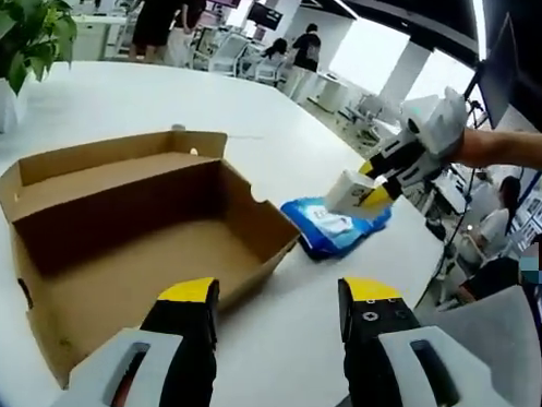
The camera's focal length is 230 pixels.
(1) Distance of the carton at [348, 192] from the lens? In millimeters, please. Leave out the unit.
Solution: 295
(2) How far from the camera would you say the white tabletop at [294, 334] is? In millimeters, please. Leave out the unit.
Solution: 259
(3) Depth estimate for the blue packet at [333, 228], please. In millimeters, please. Leave out the unit.
Solution: 388
(4) distance from camera to pixel [128, 52]? In millimeters, please. Leave out the unit.
Solution: 1940
(5) Given 100 mm, is the shoe box at [142, 225] nearer the camera than that? Return a boolean.
Solution: false
(6) Answer this for the image: pixel [185, 195] closer to the camera than pixel [302, 346]? Return a boolean.
Solution: false
(7) closer one? pixel [183, 51] / pixel [409, 30]
Solution: pixel [183, 51]
(8) Range to pixel [262, 60]? In millimeters, please. Leave out the unit.
Solution: 2872
